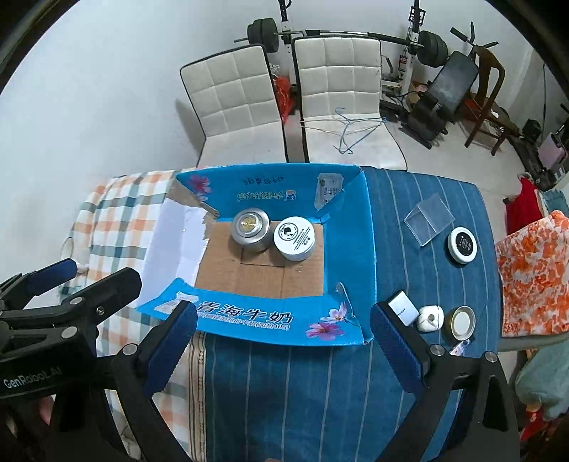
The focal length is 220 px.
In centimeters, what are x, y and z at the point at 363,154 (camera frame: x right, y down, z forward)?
(33.6, -36.4, 82.6)

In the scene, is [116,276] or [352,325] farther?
[352,325]

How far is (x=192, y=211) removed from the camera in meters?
0.406

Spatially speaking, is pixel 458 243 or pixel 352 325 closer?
pixel 352 325

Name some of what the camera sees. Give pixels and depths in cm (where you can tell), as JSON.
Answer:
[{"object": "white-lidded jar", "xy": [294, 238], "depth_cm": 35.9}, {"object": "silver tin", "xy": [250, 227], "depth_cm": 36.6}, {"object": "black-topped jar", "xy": [462, 245], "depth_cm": 32.8}, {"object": "clear plastic box", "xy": [429, 217]}, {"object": "bench", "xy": [320, 391], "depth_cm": 30.1}, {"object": "white holder", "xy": [431, 318], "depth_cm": 29.9}]

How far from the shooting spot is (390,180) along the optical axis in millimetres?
422

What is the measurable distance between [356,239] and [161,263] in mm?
325

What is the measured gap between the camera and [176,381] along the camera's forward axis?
13.15 inches

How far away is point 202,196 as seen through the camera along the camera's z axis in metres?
0.402

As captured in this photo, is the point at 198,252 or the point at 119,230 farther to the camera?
the point at 119,230

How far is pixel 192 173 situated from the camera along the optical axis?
0.362m

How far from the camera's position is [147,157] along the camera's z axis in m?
0.822

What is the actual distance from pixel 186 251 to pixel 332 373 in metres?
0.346

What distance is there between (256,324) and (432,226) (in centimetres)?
32.7

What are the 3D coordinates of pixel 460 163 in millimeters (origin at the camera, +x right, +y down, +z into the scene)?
(1394, -618, 1231)

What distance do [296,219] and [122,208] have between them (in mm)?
507

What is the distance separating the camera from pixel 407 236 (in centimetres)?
37.6

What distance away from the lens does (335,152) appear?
2.776 ft
